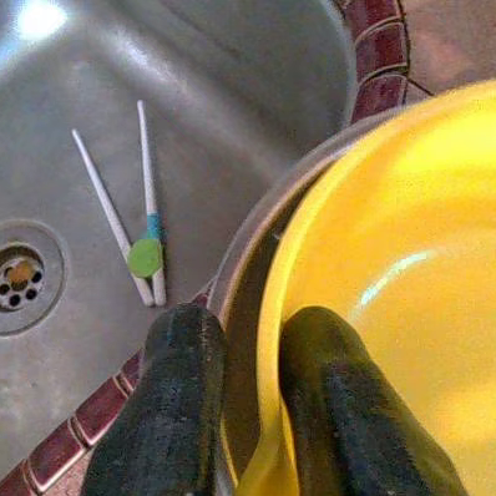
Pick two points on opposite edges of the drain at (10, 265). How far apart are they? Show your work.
Real span ≈ 8.3 cm
Edge pixels: (10, 223), (10, 333)
Span in the image = 333 - 223 = 110 px
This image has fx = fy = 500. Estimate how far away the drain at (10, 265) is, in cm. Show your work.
Depth = focal length * real span / span in the image = 500 * 8.3 / 110 = 37.7 cm
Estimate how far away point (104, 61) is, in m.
0.382
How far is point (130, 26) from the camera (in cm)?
36.1
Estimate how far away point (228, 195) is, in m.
0.335
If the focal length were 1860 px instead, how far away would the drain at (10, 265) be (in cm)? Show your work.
Depth = focal length * real span / span in the image = 1860 * 8.3 / 110 = 140.3 cm
